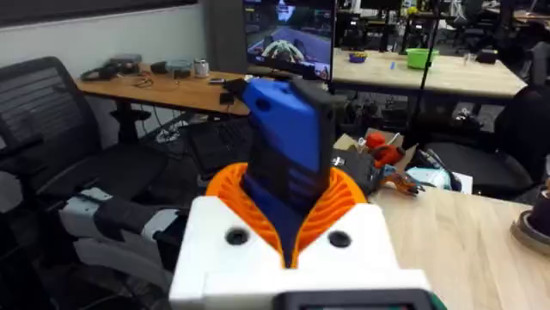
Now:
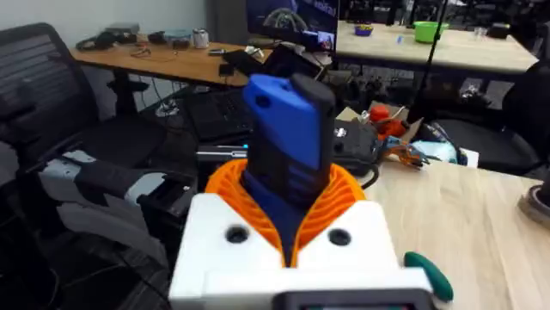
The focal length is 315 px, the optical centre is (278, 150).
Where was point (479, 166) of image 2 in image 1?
[473, 191]
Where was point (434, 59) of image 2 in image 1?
[426, 86]
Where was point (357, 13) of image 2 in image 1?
[351, 40]
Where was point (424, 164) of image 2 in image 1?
[420, 191]
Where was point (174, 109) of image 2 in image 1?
[175, 135]
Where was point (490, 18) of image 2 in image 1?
[479, 41]
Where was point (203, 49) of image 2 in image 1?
[203, 78]
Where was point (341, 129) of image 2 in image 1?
[338, 158]
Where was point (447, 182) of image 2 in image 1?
[442, 209]
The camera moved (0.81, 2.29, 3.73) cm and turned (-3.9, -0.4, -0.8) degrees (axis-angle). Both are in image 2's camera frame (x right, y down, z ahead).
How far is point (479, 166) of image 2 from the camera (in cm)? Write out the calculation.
In image 1: (473, 191)
Lens distortion: small
Corrected for the turn = (473, 191) rotated by (3.9, 0.4, 0.8) degrees = (474, 172)
Shift in y = 172 - 166 = 6 px, too small to triangulate
Estimated depth ≈ 165.0 cm
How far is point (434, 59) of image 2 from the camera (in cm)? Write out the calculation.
In image 1: (426, 86)
Lens distortion: small
Corrected for the turn = (426, 86) rotated by (3.9, 0.4, 0.8) degrees = (432, 65)
Shift in y = 65 - 59 = 6 px, too small to triangulate
Estimated depth ≈ 200.7 cm
